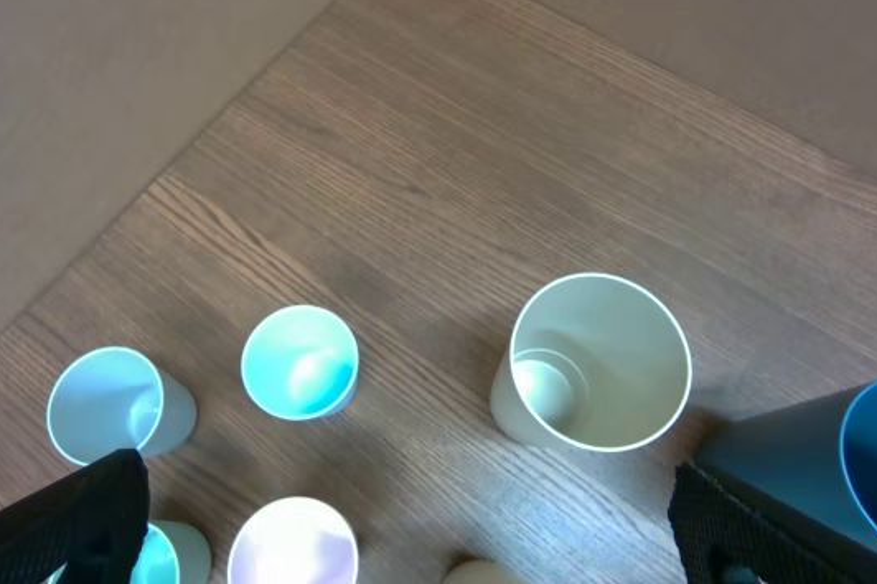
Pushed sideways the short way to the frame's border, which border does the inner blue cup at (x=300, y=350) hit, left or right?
left
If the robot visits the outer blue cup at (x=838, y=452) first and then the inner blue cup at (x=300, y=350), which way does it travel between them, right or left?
left
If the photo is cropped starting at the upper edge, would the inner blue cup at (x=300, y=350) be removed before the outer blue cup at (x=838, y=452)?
yes
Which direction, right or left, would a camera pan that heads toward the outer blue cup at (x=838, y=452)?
right
